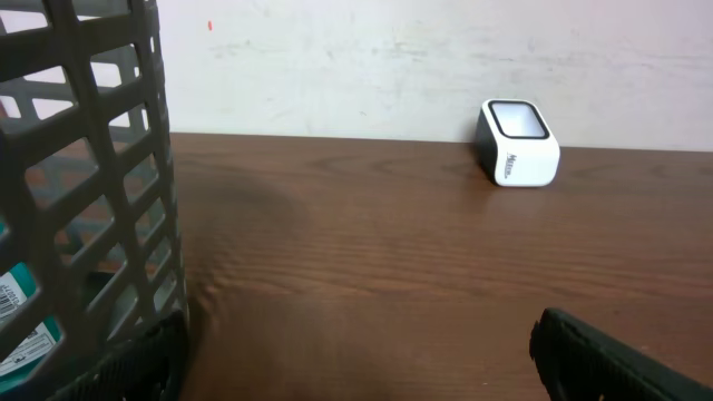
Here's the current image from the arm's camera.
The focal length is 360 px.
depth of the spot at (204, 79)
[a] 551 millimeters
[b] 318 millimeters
[a] 551 millimeters

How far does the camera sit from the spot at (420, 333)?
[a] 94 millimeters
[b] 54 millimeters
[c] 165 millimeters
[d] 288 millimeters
[d] 288 millimeters

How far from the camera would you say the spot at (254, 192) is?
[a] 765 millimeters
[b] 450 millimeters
[b] 450 millimeters

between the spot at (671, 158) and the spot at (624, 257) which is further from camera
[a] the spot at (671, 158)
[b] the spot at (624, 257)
[a] the spot at (671, 158)

